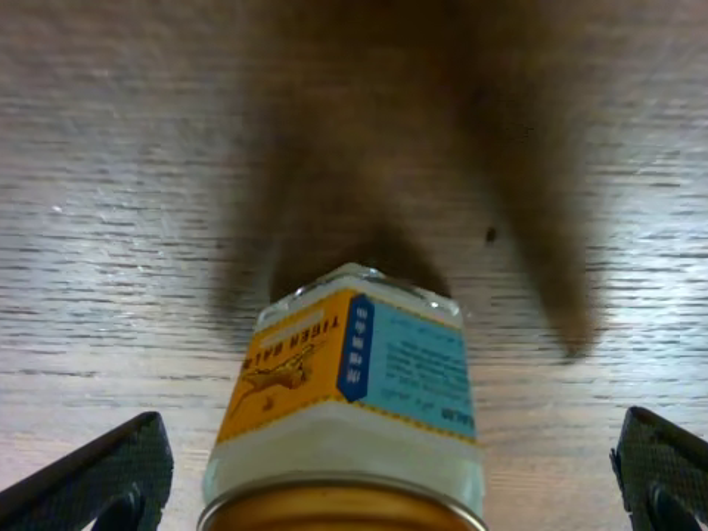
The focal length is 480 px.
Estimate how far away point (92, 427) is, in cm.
12.4
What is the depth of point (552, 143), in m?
0.075
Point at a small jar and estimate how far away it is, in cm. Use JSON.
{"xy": [353, 406], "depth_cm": 6.2}
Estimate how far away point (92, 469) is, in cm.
7.2
